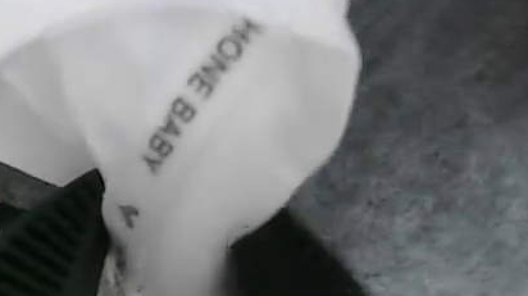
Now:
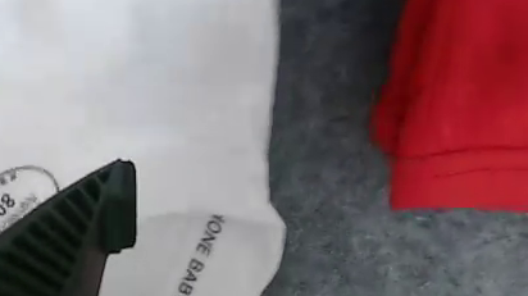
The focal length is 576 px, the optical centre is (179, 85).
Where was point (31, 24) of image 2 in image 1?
out of view
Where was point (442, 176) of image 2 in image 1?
out of view
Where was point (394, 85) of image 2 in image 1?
out of view
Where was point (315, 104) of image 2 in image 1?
out of view
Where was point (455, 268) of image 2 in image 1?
out of view
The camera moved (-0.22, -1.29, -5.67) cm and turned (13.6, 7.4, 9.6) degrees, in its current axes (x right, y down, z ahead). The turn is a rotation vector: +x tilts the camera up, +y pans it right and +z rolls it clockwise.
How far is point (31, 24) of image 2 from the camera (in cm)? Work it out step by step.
Same point in image 1: out of view, so can't triangulate
Depth by eye ≈ 16.6 cm
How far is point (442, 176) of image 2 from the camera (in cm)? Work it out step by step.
Same point in image 1: out of view, so can't triangulate
Depth by eye ≈ 16.6 cm
